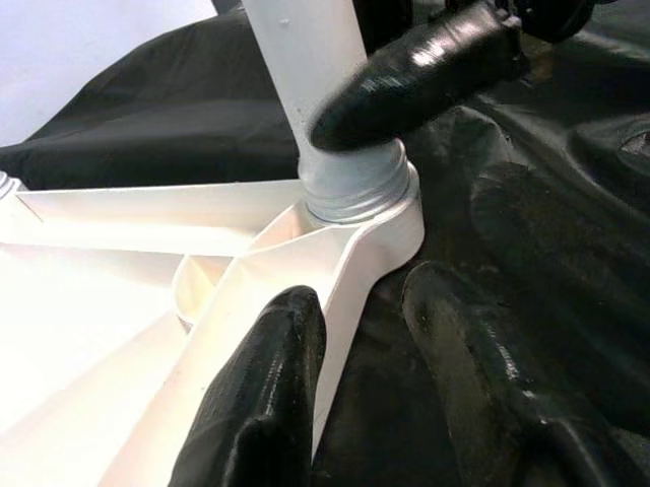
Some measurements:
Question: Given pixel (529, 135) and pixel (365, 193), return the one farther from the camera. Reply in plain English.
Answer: Pixel (529, 135) is deeper.

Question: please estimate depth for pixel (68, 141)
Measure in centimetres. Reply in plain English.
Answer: 38.8 cm or so.

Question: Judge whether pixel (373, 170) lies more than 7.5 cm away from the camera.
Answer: yes

